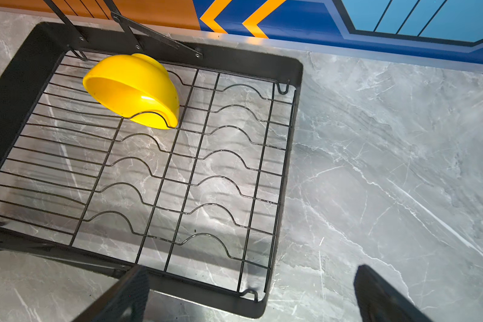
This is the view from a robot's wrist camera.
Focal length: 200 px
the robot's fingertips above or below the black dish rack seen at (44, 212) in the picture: Below.
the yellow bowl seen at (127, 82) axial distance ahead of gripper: 0.172m.
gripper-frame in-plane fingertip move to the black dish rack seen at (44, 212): Left by 0.298m, down by 0.108m.
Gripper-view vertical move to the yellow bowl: Up.
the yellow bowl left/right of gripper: Left.
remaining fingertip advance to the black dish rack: 0.171m.
